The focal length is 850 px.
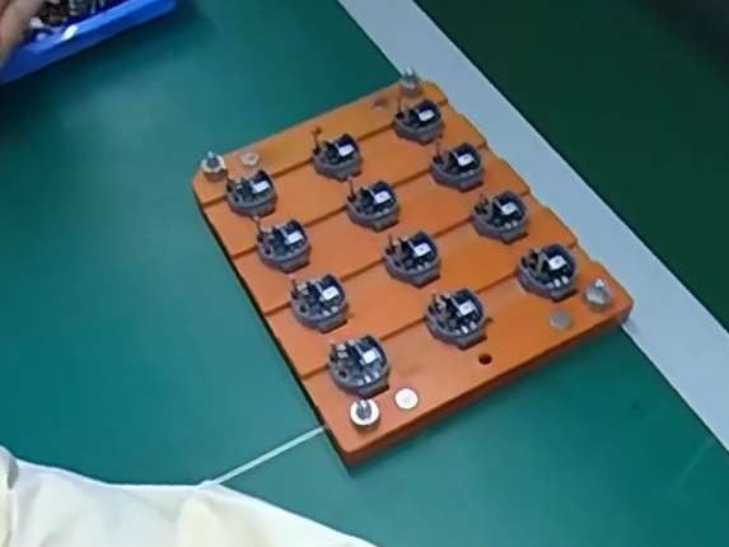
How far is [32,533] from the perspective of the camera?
0.292m

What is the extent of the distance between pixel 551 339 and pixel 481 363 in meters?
0.034

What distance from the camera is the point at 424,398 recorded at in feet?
1.210

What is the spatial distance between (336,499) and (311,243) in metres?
0.127

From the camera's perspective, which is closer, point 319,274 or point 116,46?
point 319,274

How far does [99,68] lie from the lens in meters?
0.548

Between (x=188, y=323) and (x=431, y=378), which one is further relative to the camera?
(x=188, y=323)

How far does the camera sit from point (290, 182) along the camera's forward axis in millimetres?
455

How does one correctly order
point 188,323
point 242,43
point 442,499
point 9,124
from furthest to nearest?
point 242,43, point 9,124, point 188,323, point 442,499

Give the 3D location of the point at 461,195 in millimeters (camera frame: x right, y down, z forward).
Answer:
(49, -40, 436)

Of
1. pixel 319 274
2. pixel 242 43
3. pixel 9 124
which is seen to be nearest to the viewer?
pixel 319 274

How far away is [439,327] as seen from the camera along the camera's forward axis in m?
0.386

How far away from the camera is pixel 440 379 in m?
0.374

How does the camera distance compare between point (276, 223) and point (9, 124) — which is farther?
point (9, 124)

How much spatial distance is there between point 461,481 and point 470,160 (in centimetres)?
16.9

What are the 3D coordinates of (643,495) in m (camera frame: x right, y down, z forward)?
(0.116, 0.092, 0.352)

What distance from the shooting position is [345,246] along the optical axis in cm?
42.2

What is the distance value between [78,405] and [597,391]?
0.963 ft

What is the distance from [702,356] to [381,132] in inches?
35.41

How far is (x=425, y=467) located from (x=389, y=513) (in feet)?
0.083

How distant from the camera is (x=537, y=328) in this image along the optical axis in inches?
15.17

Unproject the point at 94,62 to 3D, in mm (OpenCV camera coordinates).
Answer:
(-173, -135, 548)

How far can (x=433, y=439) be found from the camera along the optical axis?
1.242 feet
